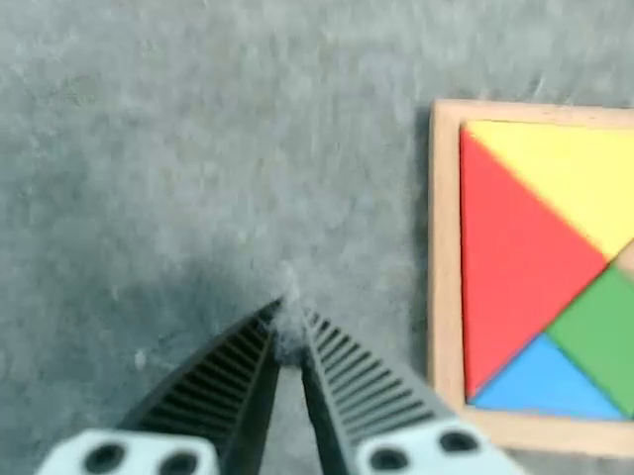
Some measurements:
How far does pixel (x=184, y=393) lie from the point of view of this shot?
90 millimeters.

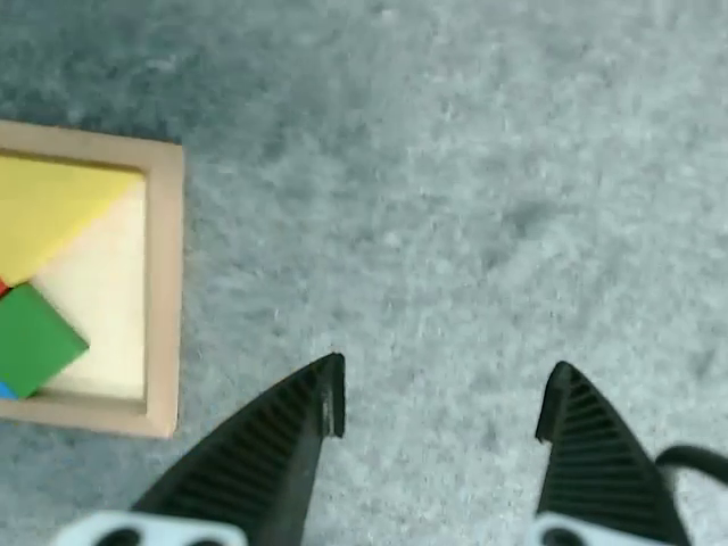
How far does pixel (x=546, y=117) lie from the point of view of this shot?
187 millimeters.

